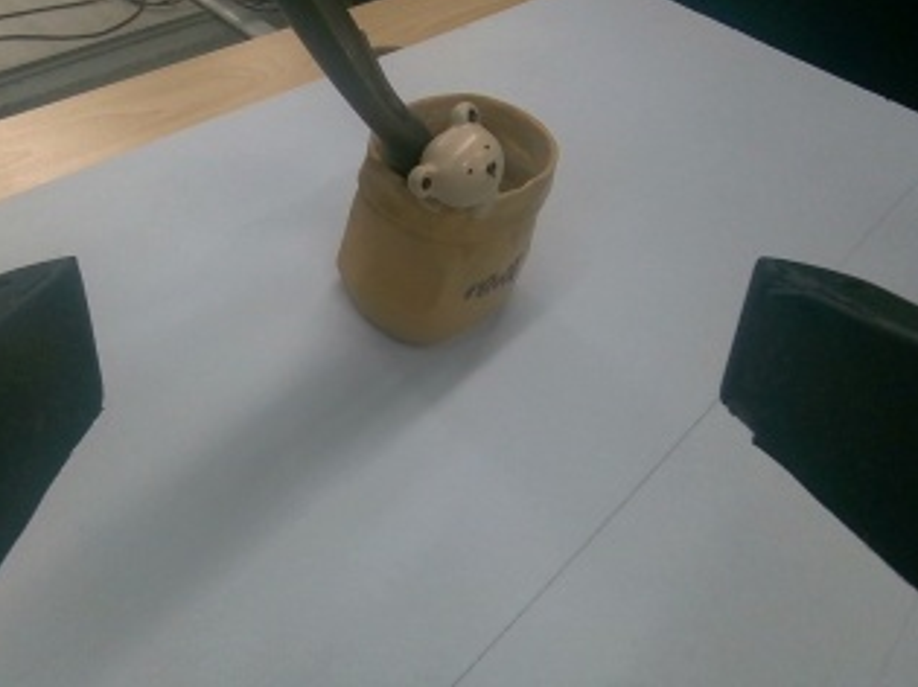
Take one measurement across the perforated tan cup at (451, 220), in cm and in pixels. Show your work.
True size: about 7.3 cm
Edge pixels: (360, 190), (528, 246)
Apparent size = sqrt((528 - 360)^2 + (246 - 190)^2) = 177 px
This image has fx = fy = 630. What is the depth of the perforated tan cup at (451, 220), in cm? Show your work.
Depth = focal length * true size / apparent size = 630 * 7.3 / 177 = 26.0 cm
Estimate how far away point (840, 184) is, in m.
0.389
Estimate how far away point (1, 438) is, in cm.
6.8
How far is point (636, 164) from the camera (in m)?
0.383
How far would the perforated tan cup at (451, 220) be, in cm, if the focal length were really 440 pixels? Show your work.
Depth = focal length * true size / apparent size = 440 * 7.3 / 177 = 18.1 cm
